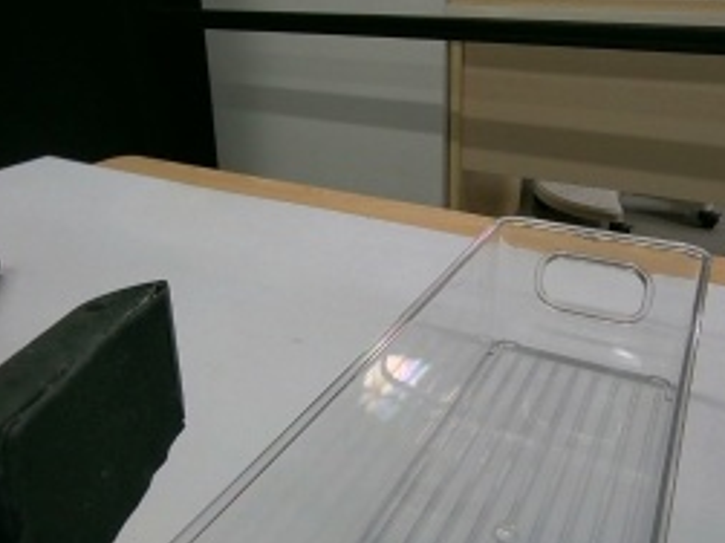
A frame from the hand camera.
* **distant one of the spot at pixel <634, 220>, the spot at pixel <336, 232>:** the spot at pixel <634, 220>
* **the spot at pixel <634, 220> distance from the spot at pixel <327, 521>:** 203.7 centimetres
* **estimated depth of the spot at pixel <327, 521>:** 20.3 centimetres
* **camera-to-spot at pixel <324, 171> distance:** 179.9 centimetres
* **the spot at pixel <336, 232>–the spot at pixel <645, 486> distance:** 30.4 centimetres
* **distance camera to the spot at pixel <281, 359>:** 33.3 centimetres
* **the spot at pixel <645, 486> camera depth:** 23.7 centimetres
